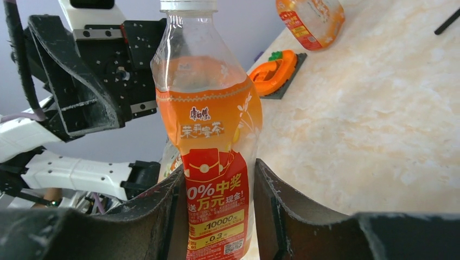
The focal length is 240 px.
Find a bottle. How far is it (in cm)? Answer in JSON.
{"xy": [210, 106], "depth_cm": 11.7}
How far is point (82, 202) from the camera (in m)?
1.22
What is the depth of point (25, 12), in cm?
55.2
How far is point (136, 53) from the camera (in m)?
0.23
